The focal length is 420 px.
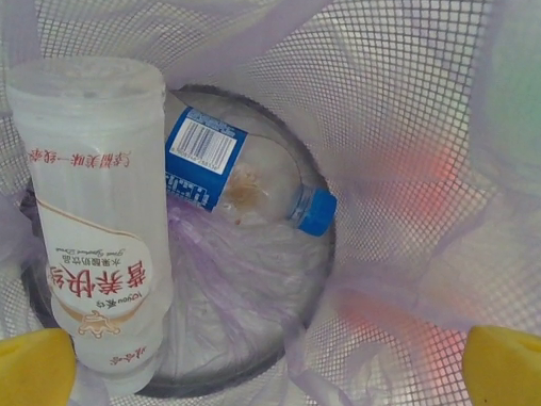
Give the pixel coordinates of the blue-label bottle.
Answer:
(238, 176)

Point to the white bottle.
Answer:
[89,244]

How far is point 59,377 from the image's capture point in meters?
0.09

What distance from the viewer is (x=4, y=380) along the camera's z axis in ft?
0.23

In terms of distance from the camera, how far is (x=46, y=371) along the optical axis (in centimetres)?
8.2

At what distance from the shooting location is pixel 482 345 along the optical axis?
88 mm

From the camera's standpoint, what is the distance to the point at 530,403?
2.88 inches

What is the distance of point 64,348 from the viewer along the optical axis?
9.1 cm
